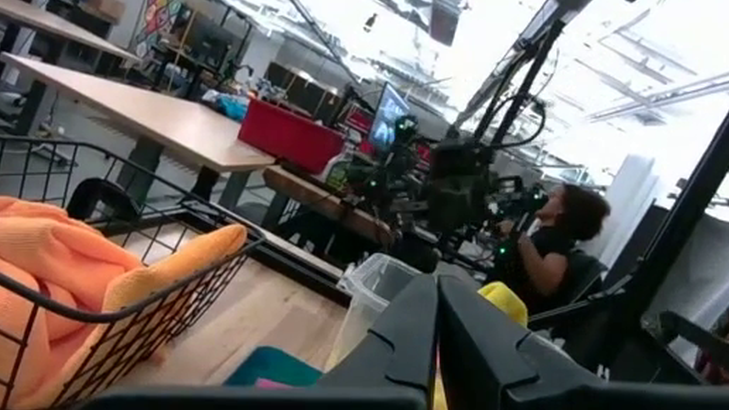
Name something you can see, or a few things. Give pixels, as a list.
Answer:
- person (565, 229)

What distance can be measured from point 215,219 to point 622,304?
71.0 cm

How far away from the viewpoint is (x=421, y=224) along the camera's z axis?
644 mm

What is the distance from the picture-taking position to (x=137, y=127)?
149.5cm

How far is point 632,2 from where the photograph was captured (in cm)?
353.6

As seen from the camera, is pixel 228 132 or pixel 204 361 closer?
pixel 204 361

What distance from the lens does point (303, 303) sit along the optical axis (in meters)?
0.706

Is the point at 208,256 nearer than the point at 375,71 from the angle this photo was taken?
Yes

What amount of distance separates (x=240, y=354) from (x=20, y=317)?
0.787ft

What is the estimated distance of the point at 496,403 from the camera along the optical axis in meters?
0.061

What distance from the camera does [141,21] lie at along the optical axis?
17.459 ft

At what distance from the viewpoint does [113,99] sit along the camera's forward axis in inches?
64.91

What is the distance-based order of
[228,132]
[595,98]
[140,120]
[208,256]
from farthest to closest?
[595,98], [228,132], [140,120], [208,256]

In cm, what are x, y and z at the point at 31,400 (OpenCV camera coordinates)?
(-21.3, 12.6, 30.3)

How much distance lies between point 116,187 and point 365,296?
453 millimetres

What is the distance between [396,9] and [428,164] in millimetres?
5476

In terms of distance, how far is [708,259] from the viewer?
3202mm

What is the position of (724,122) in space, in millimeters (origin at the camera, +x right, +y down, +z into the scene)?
(566, -131, 677)
